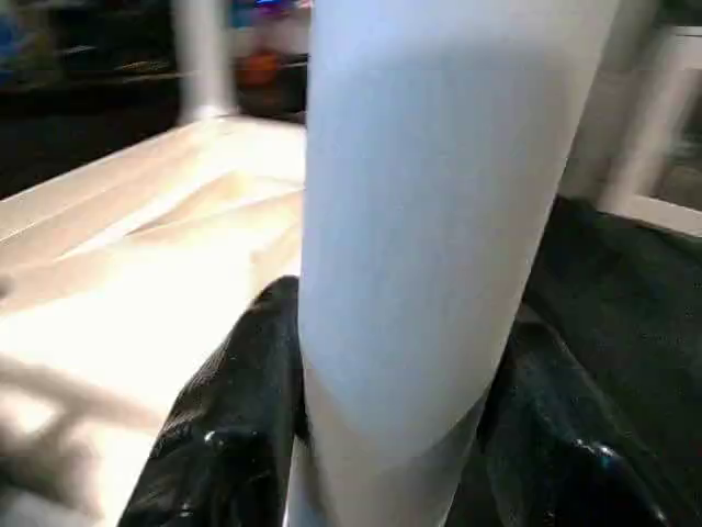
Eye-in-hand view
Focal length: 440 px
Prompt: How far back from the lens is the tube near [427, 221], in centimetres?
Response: About 6.2 centimetres

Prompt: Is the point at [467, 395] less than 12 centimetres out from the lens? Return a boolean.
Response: True

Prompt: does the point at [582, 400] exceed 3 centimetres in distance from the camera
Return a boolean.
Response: True

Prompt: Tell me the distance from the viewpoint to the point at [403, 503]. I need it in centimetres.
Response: About 8.8 centimetres

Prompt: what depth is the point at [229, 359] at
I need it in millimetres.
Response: About 73 millimetres

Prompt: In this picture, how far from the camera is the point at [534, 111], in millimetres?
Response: About 57 millimetres

